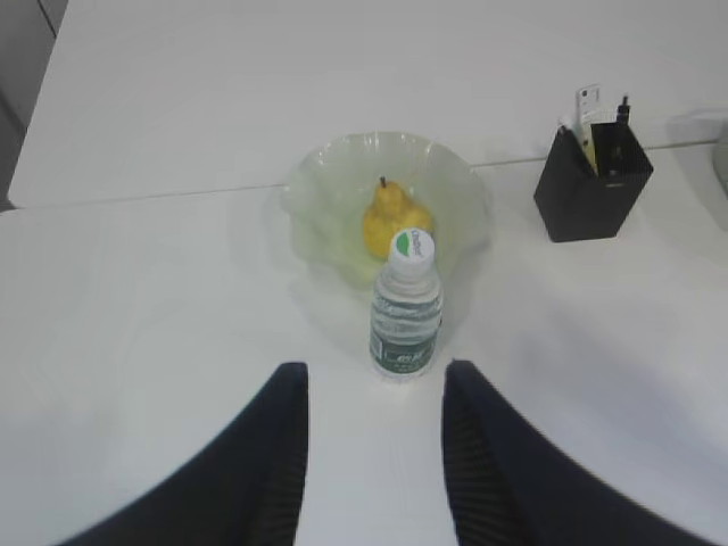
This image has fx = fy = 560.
1. Is the bottle at (407, 289) sitting left or right of the fingertips?
Easy: right.
2. how far forward along the gripper's pointing direction is the bottle at (407, 289) relative to the finger tips
Answer in inches. Roughly is fine.
11 inches along the approach axis.
